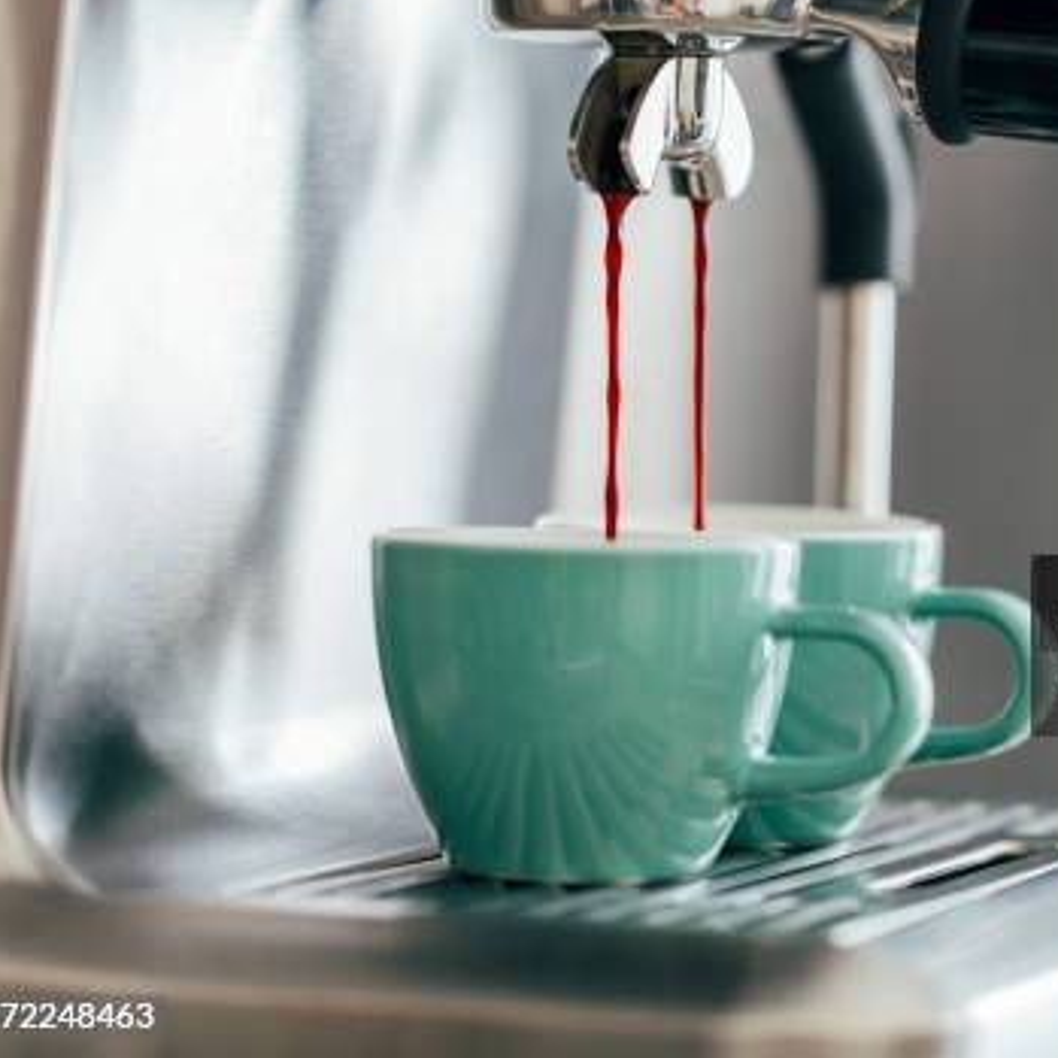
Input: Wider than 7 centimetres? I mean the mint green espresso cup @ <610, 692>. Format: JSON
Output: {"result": false}
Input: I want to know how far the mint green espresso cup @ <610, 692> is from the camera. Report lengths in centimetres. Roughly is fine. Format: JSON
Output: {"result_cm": 72}
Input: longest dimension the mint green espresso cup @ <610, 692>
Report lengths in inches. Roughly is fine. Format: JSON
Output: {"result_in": 3}
